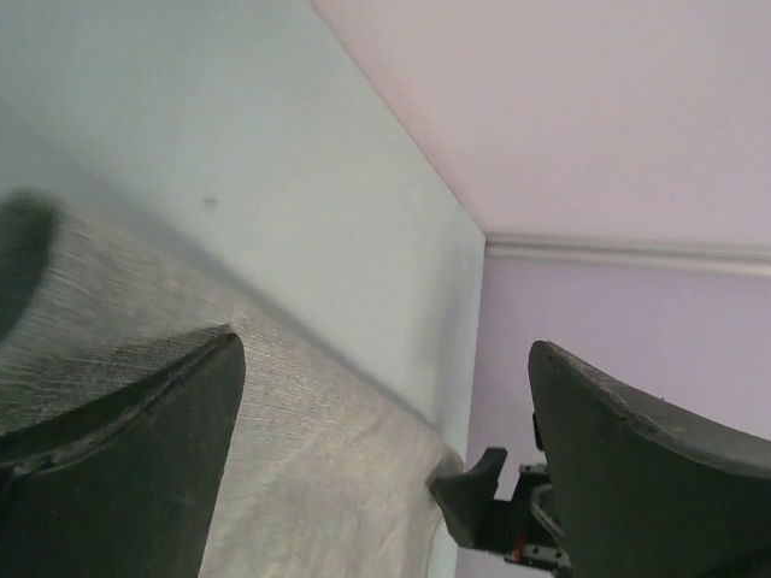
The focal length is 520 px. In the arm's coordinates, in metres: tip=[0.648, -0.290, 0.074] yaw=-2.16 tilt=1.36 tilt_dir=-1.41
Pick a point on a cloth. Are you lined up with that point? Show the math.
Cloth: pixel (59, 294)
Where the gripper would land if lowered vertically: (239, 341)
Offset right in the image ≈ -0.062 m
Offset up in the image ≈ 0.024 m
Image right, in the arm's axes = (cos(yaw), sin(yaw)) = (cos(-2.16), sin(-2.16)) = (-0.556, -0.831)
Image up, in the arm's axes = (-sin(yaw), cos(yaw)) = (0.831, -0.556)
Move = offset right * image right + offset up * image up = -0.062 * (-0.556, -0.831) + 0.024 * (0.831, -0.556) = (0.054, 0.038) m
New position = tip + move = (0.648, -0.290) + (0.054, 0.038) = (0.702, -0.252) m
Distance to move = sqrt(0.054^2 + 0.038^2) = 0.066 m
Lined up (within 0.02 m)? 0.066 >= 0.02, so no
